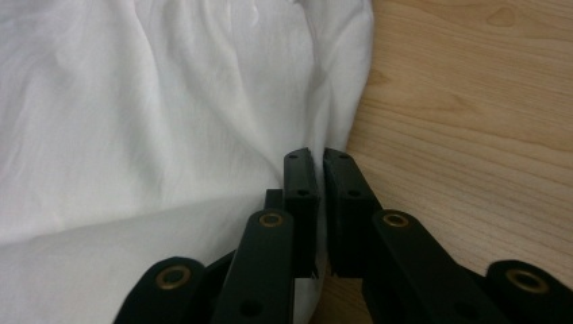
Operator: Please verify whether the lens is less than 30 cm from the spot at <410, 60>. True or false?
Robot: true
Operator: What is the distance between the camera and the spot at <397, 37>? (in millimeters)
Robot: 147 mm
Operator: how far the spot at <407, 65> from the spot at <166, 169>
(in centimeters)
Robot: 12.0 cm
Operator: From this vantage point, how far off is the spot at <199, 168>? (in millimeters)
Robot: 119 mm
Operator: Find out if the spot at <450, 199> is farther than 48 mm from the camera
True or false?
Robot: true
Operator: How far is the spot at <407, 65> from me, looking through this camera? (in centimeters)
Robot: 14.0 cm
